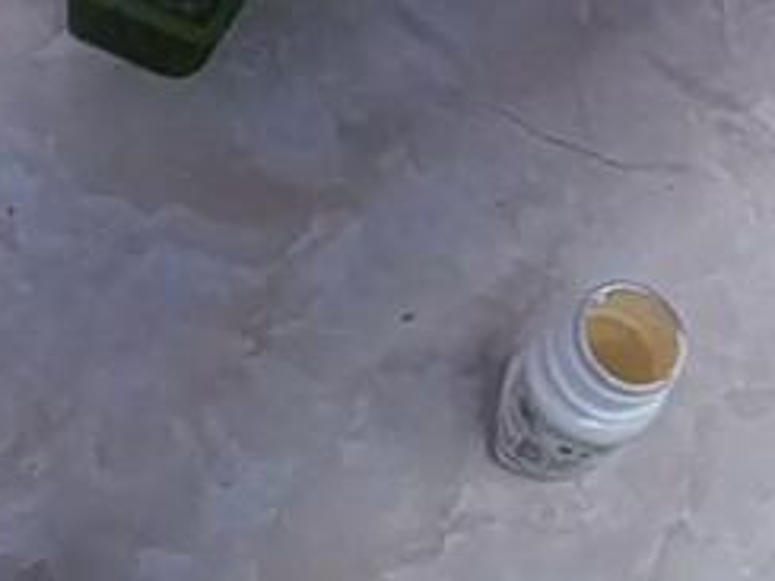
the white bottle at (592, 379) grip opening - 2.6 centimeters
camera range to the white bottle at (592, 379) - 20.1 centimeters
